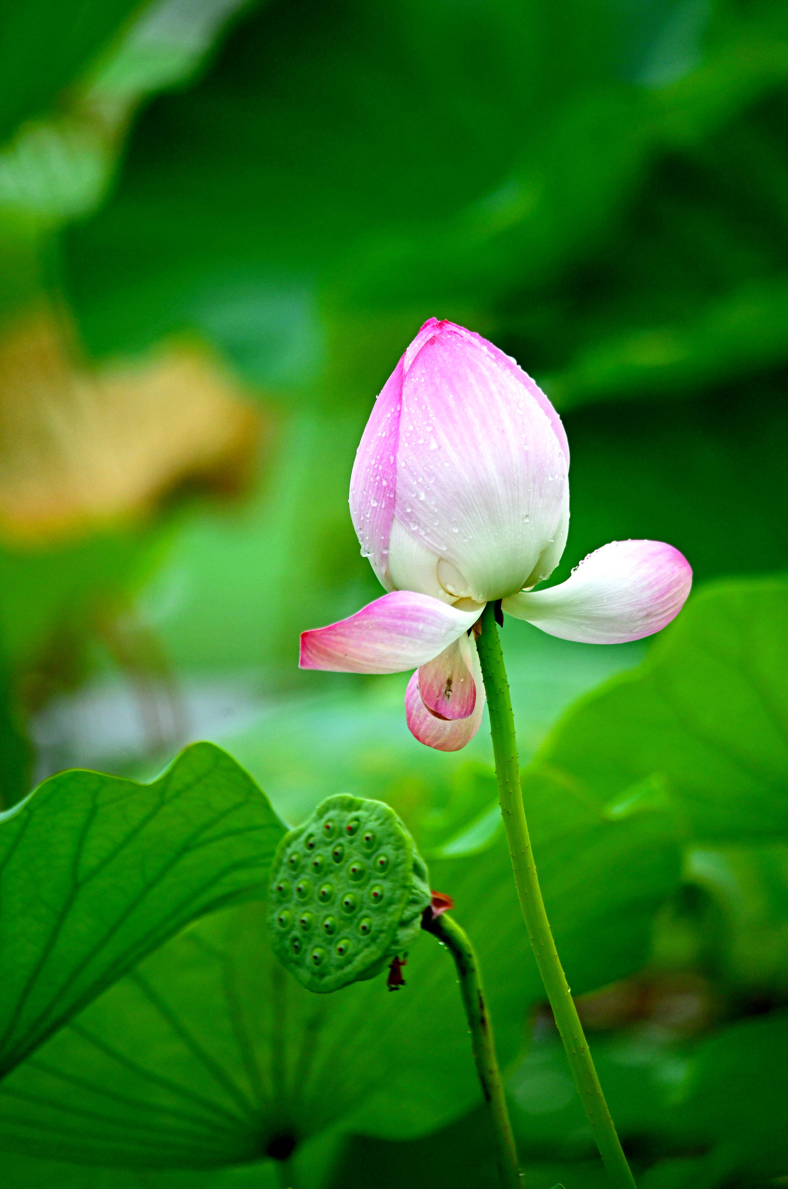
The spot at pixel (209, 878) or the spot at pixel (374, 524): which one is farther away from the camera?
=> the spot at pixel (209, 878)
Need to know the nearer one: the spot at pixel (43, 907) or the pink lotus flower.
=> the pink lotus flower
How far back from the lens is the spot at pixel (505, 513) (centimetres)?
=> 67.6 cm
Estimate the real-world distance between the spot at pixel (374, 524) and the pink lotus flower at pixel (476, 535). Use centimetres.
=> 5.0 cm
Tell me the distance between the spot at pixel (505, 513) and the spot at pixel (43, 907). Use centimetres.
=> 35.6 cm
